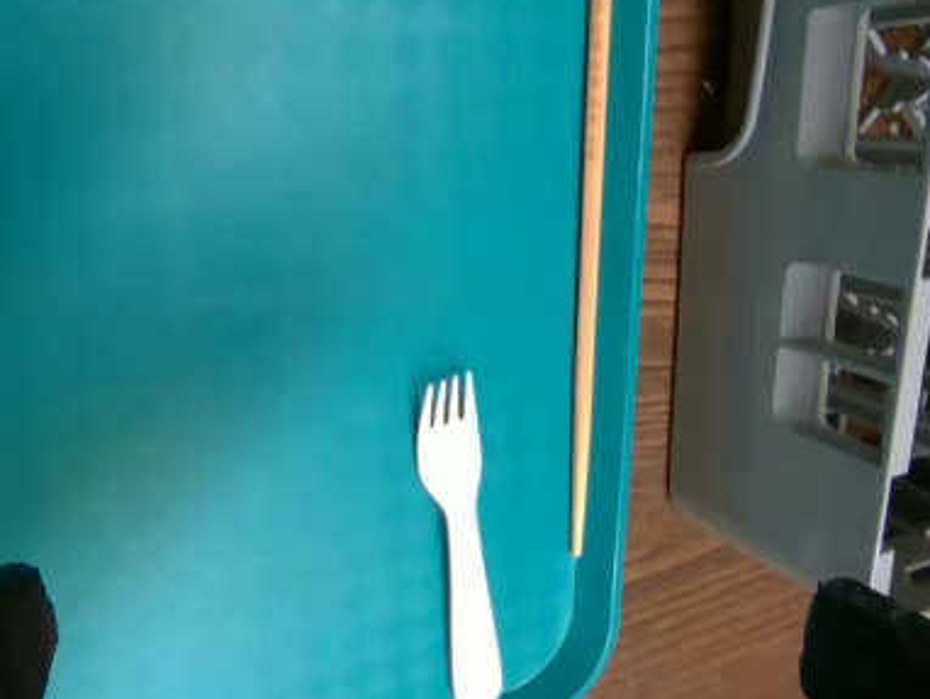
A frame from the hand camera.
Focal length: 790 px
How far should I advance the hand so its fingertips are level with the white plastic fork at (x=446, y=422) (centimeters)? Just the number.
18.3
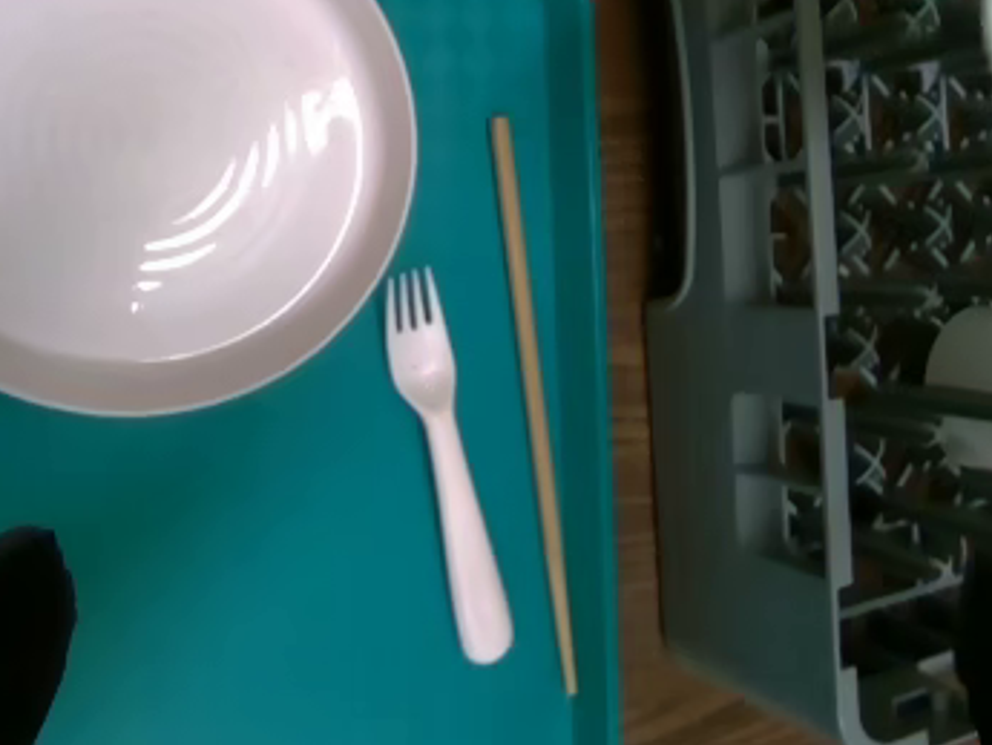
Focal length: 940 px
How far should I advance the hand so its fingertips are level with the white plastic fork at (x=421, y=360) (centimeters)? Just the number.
23.2
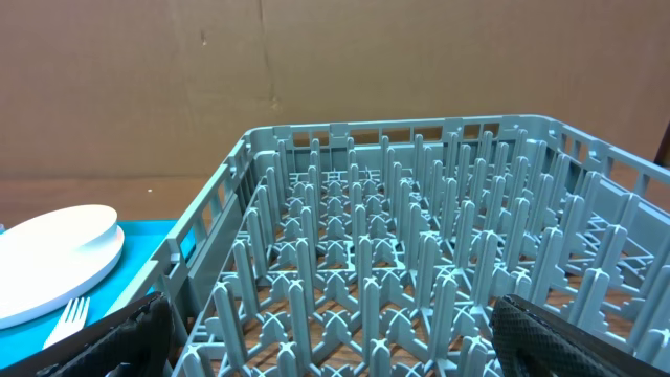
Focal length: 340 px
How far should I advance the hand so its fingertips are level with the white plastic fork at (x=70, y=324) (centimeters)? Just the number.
16.2
